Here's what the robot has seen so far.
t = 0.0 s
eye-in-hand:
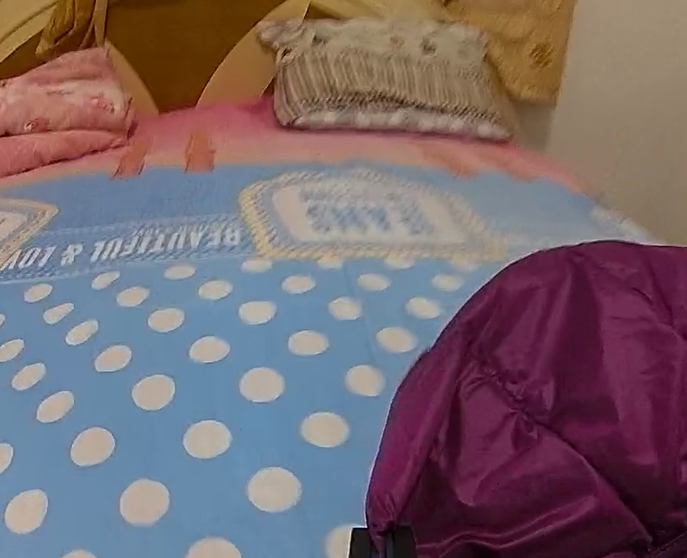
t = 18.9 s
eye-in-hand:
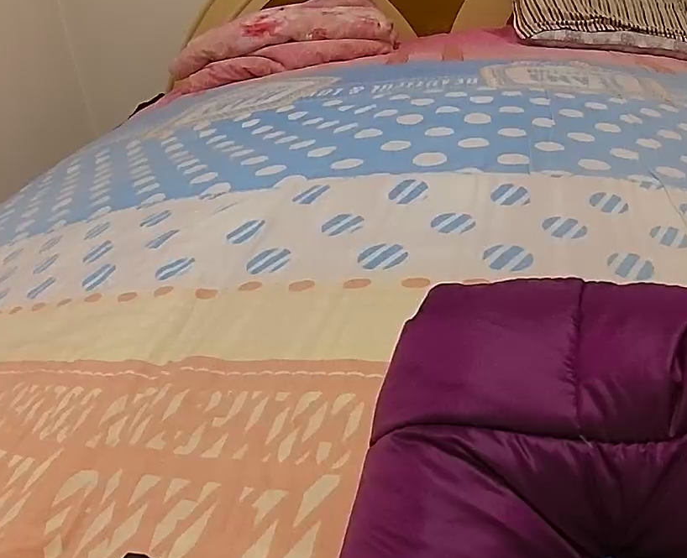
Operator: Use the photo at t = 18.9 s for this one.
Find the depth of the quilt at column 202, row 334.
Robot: Roughly 0.274 m.
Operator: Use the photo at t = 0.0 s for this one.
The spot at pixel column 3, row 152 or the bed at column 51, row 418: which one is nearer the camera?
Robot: Should be the bed at column 51, row 418.
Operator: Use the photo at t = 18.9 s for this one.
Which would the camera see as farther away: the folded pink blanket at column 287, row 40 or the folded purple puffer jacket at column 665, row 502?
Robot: The more distant is the folded pink blanket.
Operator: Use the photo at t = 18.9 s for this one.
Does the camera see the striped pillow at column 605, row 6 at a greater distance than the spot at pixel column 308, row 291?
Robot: yes
